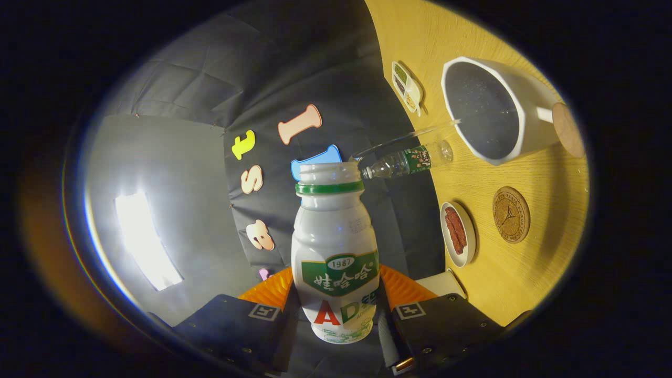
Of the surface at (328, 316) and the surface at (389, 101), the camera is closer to the surface at (328, 316).
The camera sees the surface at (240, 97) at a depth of 711 millimetres.
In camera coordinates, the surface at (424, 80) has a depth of 239 millimetres.
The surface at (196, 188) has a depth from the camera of 899 millimetres.
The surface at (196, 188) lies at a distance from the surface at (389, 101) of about 1345 millimetres.
